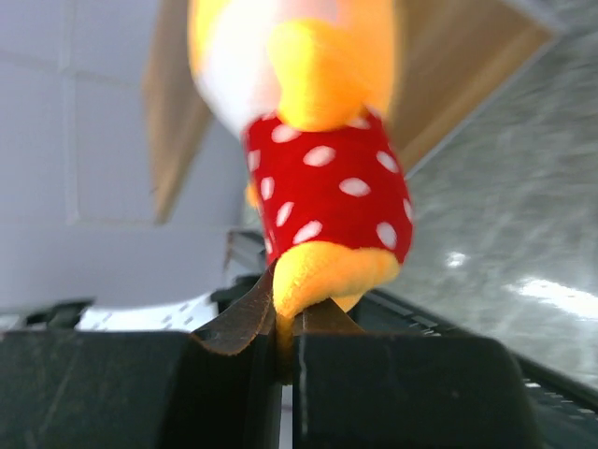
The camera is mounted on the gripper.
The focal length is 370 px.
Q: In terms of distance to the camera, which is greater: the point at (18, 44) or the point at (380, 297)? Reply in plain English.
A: It's the point at (18, 44).
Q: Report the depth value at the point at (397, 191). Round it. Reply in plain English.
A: About 5 inches from the camera.
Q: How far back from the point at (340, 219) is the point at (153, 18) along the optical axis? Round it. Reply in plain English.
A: About 20 inches further away.
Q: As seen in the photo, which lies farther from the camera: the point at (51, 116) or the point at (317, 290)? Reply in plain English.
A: Probably the point at (51, 116).
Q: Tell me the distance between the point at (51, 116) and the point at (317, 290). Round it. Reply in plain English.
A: They're about 25 inches apart.
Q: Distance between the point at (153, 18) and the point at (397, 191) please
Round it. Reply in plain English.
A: roughly 26 inches
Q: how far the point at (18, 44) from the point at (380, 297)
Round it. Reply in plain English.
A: My estimate is 25 inches.
